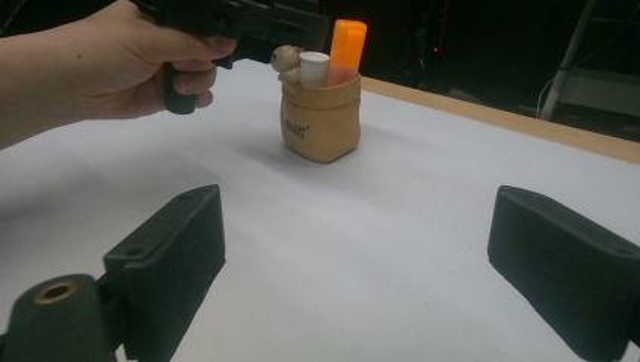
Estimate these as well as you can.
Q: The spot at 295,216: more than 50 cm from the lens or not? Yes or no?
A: no
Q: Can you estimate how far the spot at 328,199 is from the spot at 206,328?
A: 13.6 cm
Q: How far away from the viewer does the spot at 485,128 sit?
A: 37.6 cm
